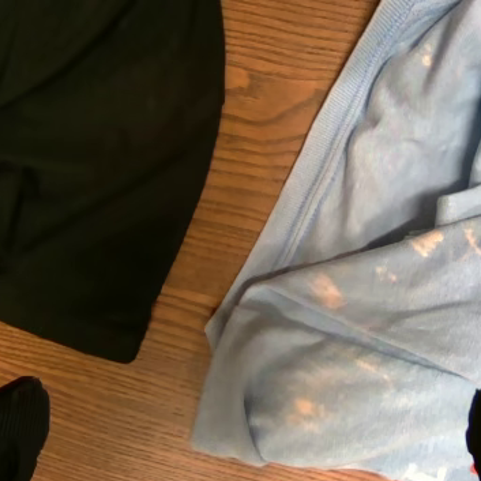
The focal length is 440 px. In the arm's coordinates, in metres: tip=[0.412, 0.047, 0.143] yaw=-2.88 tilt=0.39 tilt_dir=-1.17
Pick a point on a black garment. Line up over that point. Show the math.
Black garment: at (22, 113)
Going straight down, the gripper lands at: (274, 295)
Error right in the picture ≈ -0.135 m
Error up in the picture ≈ 0.093 m
Picture right, in the arm's axes = (cos(yaw), sin(yaw)) = (cos(-2.88), sin(-2.88)) = (-0.966, -0.259)
Picture up, in the arm's axes = (-sin(yaw), cos(yaw)) = (0.259, -0.966)
Move = error right · picture right + error up · picture up = -0.135 · (-0.966, -0.259) + 0.093 · (0.259, -0.966) = (0.154, -0.055) m
Goal = tip + move = (0.412, 0.047) + (0.154, -0.055) = (0.566, -0.008) m
Length of the move = √(0.154² + (-0.055)²) = 0.164 m
Lined up already (within 0.02 m)? 0.164 ≥ 0.02, so no
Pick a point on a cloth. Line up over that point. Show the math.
Cloth: at (473, 256)
Going straight down, the gripper lands at: (274, 295)
Error right in the picture ≈ 0.087 m
Error up in the picture ≈ 0.024 m
Picture right, in the arm's axes = (cos(yaw), sin(yaw)) = (cos(-2.88), sin(-2.88)) = (-0.966, -0.259)
Picture up, in the arm's axes = (-sin(yaw), cos(yaw)) = (0.259, -0.966)
Move = error right · picture right + error up · picture up = 0.087 · (-0.966, -0.259) + 0.024 · (0.259, -0.966) = (-0.078, -0.046) m
Goal = tip + move = (0.412, 0.047) + (-0.078, -0.046) = (0.334, 0.001) m
Length of the move = √((-0.078)² + (-0.046)²) = 0.091 m
Lined up already (within 0.02 m)? 0.091 ≥ 0.02, so no
